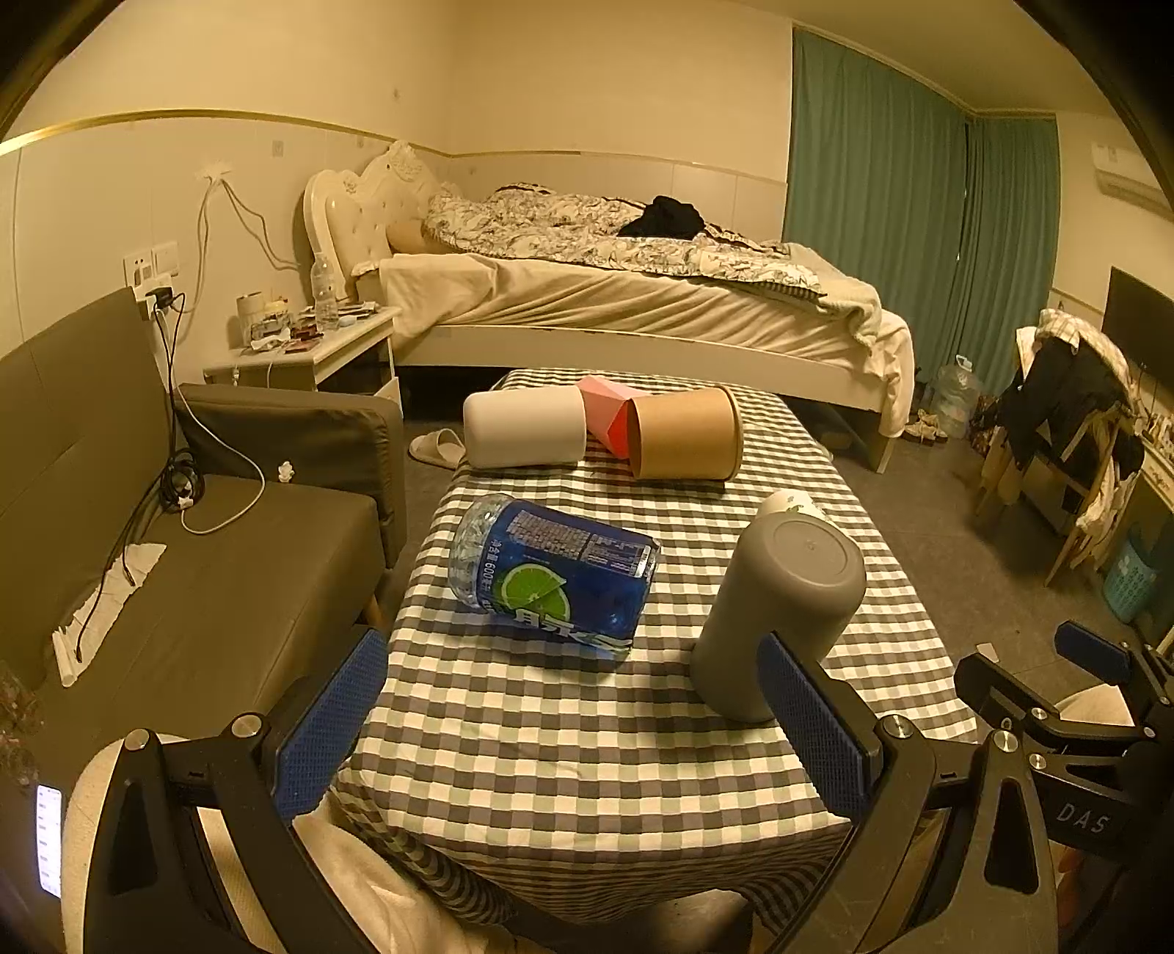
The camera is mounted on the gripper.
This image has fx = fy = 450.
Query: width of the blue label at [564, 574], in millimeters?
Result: ~88 millimeters.
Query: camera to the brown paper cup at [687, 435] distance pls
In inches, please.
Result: ~14.1 inches.
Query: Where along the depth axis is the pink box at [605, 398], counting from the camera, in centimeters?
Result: ~41.8 centimeters.
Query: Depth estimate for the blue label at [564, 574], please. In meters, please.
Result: ~0.227 meters.
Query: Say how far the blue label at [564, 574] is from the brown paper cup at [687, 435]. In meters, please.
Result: ~0.187 meters.
